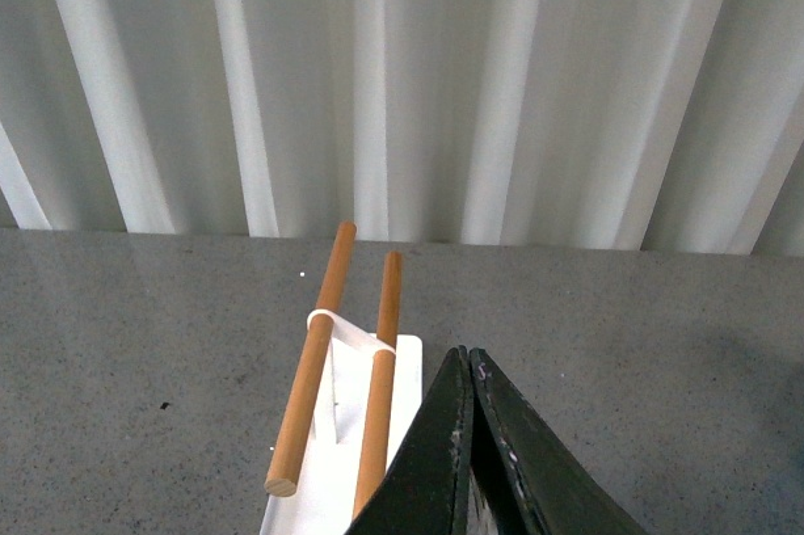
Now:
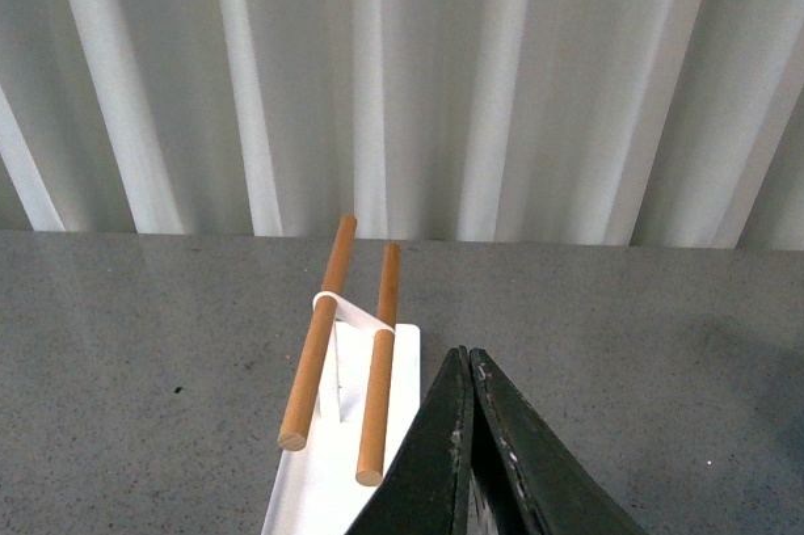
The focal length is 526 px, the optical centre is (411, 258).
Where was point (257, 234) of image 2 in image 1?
[252, 234]
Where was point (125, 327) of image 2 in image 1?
[111, 335]
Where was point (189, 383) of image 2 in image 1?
[176, 398]
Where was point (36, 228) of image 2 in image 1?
[21, 226]
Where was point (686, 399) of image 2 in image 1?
[704, 420]
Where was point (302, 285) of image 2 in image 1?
[298, 290]
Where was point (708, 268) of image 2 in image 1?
[723, 275]
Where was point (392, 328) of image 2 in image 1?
[393, 347]
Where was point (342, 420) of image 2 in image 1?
[339, 441]
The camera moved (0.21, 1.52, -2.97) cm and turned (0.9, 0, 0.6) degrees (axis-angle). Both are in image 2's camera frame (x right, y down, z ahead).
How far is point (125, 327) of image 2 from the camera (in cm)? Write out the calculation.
In image 1: (111, 335)
Lens distortion: small
Corrected for the turn = (111, 335) rotated by (-0.9, 0, -0.6) degrees = (111, 347)
Disparity in y = 347 - 327 = 20 px
Pixels from centre = 347 - 258 = 89 px
Depth = (focal length × move down - pixels from centre × move ahead) / disparity = (526 × 1.52 - 89 × (-2.97)) / 20 = (799.52 - (-264.33)) / 20 = 1063.85 / 20 = 53.2 cm
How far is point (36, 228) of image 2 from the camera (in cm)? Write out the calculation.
In image 1: (21, 226)
Lens distortion: small
Corrected for the turn = (21, 226) rotated by (-0.9, 0, -0.6) degrees = (21, 238)
Disparity in x = 21 - 36 = -15 px
Pixels from centre = 21 - 411 = -390 px
Depth = (focal length × move right - pixels from centre × move ahead) / disparity = (526 × 0.21 - (-390) × (-2.97)) / (-15) = (110.46 - 1158.3) / (-15) = -1047.84 / (-15) = 69.9 cm
